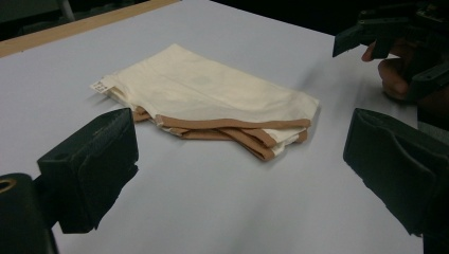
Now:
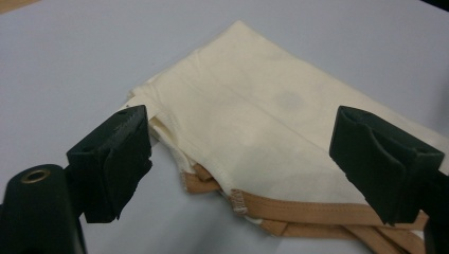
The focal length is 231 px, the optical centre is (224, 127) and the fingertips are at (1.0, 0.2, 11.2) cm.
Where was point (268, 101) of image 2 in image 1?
[188, 80]
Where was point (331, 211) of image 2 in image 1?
[212, 121]
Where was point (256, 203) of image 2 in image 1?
[169, 121]
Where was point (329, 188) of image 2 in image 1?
[214, 113]
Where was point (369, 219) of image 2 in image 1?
[234, 123]
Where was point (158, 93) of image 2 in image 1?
[118, 77]
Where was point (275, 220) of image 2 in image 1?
[179, 127]
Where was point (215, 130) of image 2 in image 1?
[152, 94]
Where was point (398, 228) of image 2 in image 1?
[253, 127]
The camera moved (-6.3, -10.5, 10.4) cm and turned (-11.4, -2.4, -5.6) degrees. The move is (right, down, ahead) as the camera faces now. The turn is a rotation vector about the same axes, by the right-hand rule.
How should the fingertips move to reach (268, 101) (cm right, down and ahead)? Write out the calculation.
Match in image 1: (188, 80)
Lens distortion: small
Without the rotation = (188, 80) rotated by (11.4, 2.4, 5.6) degrees = (203, 27)
Disparity in y = 27 - 101 = -74 px
Pixels from centre = 27 - 127 = -100 px
Depth = (focal length * move down - pixels from centre * move ahead) / disparity = (231 * (-10.5) - (-100) * 10.4) / (-74) = (-2425.5 - (-1040)) / (-74) = -1385.5 / (-74) = 18.7 cm
Right of the camera = (x - centre x) * depth / focal length = (268 - 224) * 18.7 / 231 = 3.6 cm
Down from the camera = (y - centre y) * depth / focal length = (101 - 127) * 18.7 / 231 = -2.1 cm
Offset = (right, down, depth) - fingertips = (3.6, -2.1, 18.7) - (1.0, 0.2, 11.2) = (2.6, -2.3, 7.5) cm
Between the fingers? no
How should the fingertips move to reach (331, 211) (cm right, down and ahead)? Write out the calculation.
Match in image 1: (212, 121)
Lens distortion: small
Without the rotation = (212, 121) rotated by (11.4, 2.4, 5.6) degrees = (224, 74)
Disparity in y = 74 - 211 = -137 px
Pixels from centre = 74 - 127 = -53 px
Depth = (focal length * move down - pixels from centre * move ahead) / disparity = (231 * (-10.5) - (-53) * 10.4) / (-137) = (-2425.5 - (-551.2)) / (-137) = -1874.3 / (-137) = 13.7 cm
Right of the camera = (x - centre x) * depth / focal length = (331 - 224) * 13.7 / 231 = 6.3 cm
Down from the camera = (y - centre y) * depth / focal length = (211 - 127) * 13.7 / 231 = 5.0 cm
Offset = (right, down, depth) - fingertips = (6.3, 5.0, 13.7) - (1.0, 0.2, 11.2) = (5.3, 4.8, 2.5) cm
Between the fingers? no
